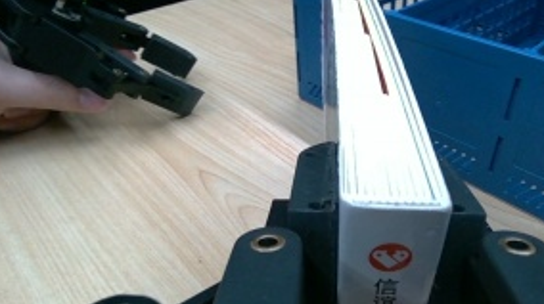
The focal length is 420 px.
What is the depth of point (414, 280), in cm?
7.4
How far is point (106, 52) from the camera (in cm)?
26.9
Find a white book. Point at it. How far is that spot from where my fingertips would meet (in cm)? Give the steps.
Where the fingertips would meet: pixel (367, 190), depth ≈ 11.2 cm
White book: pixel (393, 192), depth ≈ 6.7 cm
Forward = object depth - fingertip depth = 6.7 - 11.2 = -4.5 cm
Right of the fingertips ≈ 0.1 cm
Down from the fingertips ≈ -0.2 cm
Straight-line distance = sqrt(forward^2 + right^2 + down^2) = sqrt((-4.5)^2 + 0.1^2 + (-0.2)^2) = 4.5 cm
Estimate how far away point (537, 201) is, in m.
0.231
